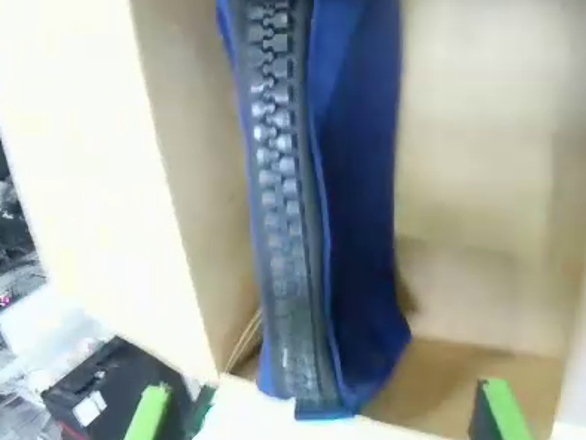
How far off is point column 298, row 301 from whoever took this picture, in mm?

about 193 mm

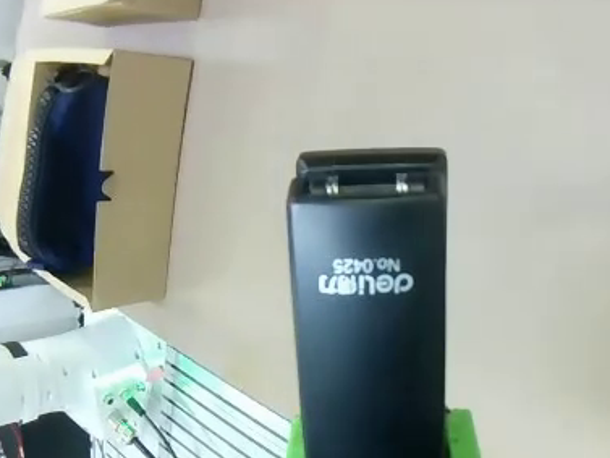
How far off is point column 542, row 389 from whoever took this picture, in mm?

about 335 mm

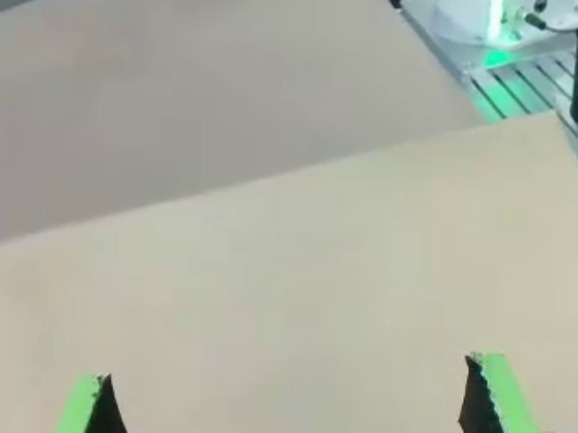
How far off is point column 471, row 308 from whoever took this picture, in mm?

about 218 mm

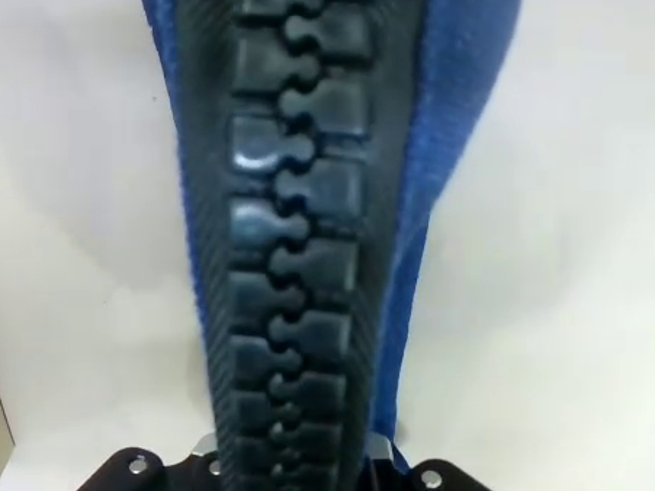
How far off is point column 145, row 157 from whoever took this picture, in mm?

about 141 mm

